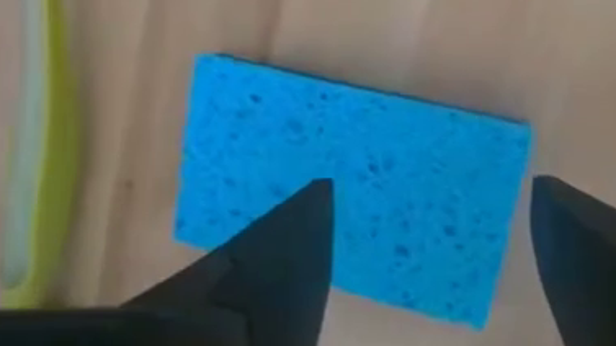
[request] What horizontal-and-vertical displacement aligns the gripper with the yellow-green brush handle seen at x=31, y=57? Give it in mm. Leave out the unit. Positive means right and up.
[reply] [-126, +12]
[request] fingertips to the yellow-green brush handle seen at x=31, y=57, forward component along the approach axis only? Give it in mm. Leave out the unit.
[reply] 70
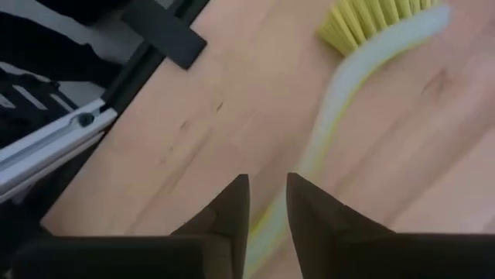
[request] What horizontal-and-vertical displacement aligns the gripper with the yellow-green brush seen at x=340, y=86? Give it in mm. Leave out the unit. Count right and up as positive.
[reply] [+47, +34]
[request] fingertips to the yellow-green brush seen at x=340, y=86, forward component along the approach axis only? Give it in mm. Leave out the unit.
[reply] 57
